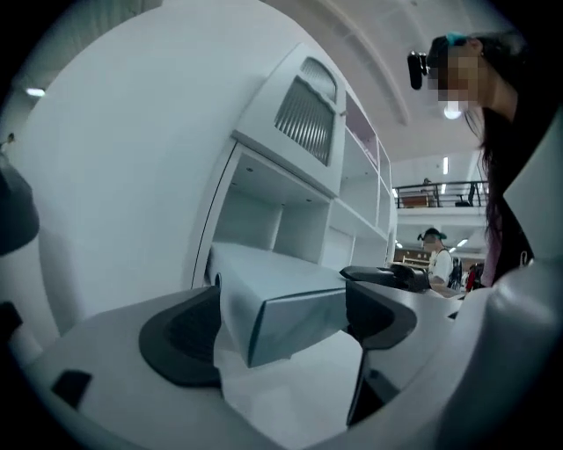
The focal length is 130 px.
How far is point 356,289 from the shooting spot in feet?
0.272

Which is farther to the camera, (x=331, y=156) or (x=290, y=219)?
(x=290, y=219)

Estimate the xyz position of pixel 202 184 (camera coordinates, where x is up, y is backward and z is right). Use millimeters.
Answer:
(65, -195, -131)

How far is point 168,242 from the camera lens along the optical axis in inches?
6.69

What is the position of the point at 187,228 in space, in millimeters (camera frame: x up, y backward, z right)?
(-7, -184, -150)

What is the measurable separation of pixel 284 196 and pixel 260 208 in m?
0.137

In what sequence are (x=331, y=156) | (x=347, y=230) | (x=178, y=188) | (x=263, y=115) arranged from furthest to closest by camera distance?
(x=347, y=230) → (x=331, y=156) → (x=263, y=115) → (x=178, y=188)

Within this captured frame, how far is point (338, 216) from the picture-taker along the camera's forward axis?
20.94 inches

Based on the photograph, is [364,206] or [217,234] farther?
[364,206]

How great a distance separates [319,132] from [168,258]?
456 millimetres

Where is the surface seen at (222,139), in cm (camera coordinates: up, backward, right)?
(15.4, -20.5, -11.0)

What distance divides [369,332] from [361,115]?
98.3 cm

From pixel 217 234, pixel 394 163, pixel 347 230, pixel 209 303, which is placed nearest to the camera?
pixel 209 303

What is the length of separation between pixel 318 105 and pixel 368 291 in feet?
1.627

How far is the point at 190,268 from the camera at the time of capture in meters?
0.184

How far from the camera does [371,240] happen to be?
84.7 centimetres

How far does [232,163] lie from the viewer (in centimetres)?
21.2

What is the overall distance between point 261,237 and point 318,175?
31.5 cm

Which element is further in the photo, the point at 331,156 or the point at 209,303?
the point at 331,156

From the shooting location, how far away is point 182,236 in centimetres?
18.1

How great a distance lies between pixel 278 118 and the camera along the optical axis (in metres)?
0.248

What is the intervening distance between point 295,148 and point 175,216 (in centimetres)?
26.7

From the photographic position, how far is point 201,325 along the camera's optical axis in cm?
6.5
